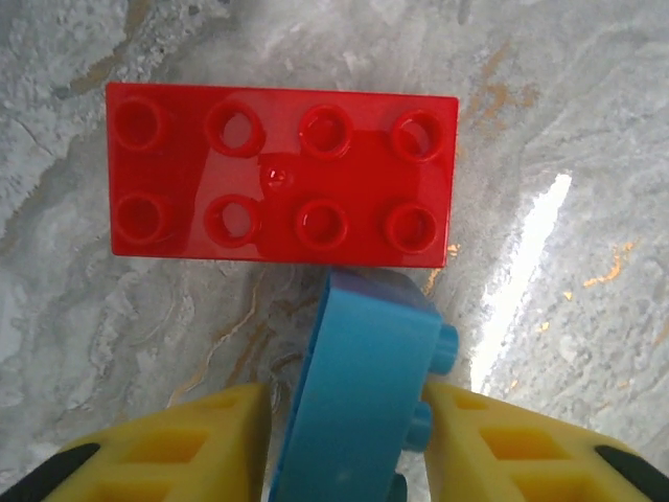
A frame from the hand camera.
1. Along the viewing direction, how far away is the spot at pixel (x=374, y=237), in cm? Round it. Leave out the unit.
8
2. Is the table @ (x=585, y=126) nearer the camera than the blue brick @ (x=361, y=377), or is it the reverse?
blue brick
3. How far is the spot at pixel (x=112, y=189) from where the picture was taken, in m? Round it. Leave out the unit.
0.07
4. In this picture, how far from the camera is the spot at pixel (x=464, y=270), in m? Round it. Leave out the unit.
0.10
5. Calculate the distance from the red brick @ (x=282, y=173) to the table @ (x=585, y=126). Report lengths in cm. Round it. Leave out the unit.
7
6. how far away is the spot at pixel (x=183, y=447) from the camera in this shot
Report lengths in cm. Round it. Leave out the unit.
7
